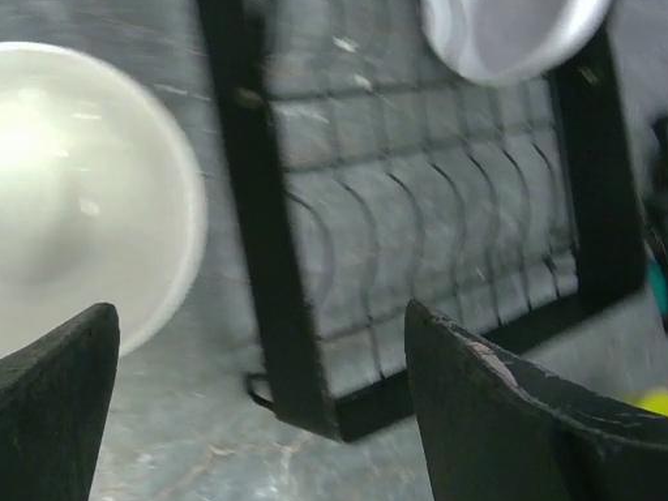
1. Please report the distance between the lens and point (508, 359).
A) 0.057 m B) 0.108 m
B
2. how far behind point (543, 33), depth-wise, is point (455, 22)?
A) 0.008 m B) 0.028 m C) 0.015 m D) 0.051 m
D
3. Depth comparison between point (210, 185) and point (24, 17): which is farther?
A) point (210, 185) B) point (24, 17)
A
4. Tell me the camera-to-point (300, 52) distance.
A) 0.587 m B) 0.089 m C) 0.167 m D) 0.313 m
D
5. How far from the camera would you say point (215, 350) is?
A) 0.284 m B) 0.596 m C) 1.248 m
A
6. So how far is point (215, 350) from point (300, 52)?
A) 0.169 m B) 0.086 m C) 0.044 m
A
